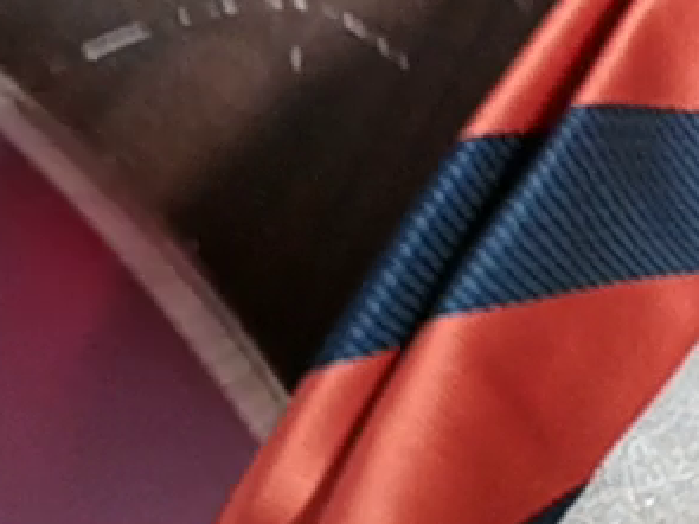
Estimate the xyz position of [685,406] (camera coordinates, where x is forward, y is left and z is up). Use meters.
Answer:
(0.122, -0.056, -0.024)

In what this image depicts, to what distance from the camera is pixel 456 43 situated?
117 millimetres

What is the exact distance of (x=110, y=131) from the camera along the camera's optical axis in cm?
12.8

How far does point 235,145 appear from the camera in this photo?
4.93 inches

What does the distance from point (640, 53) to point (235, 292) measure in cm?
7.3

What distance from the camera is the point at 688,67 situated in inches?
3.79

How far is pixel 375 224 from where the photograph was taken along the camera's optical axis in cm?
12.4

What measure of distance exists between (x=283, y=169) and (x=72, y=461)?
0.202 ft

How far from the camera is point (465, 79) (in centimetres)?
11.8

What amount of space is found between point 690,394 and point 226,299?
79 mm

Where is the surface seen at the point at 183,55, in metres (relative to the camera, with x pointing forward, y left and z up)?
(0.124, 0.027, 0.033)

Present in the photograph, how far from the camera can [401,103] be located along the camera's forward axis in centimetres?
12.0

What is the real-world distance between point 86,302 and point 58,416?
0.02 meters

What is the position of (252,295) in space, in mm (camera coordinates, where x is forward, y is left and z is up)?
(130, 16, -5)

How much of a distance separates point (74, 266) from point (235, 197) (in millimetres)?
28

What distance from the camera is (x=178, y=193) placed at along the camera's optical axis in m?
0.13

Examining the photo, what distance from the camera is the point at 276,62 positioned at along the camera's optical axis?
12.2 cm
